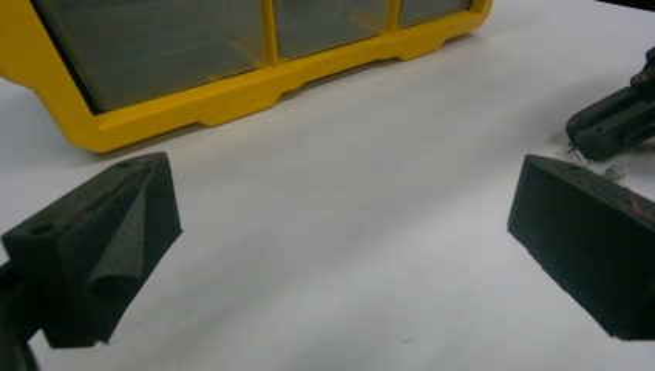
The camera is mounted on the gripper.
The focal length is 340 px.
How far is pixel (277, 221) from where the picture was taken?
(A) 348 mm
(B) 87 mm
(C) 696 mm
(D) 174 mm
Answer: D
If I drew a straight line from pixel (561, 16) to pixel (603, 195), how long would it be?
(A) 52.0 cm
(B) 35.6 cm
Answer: A
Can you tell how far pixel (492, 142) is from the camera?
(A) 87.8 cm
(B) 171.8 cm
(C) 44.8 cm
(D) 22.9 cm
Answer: D
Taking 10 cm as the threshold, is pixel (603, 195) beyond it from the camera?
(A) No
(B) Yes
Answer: A
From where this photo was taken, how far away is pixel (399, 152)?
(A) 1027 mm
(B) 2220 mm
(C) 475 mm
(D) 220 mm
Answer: D
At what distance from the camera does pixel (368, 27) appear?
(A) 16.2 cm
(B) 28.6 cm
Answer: B
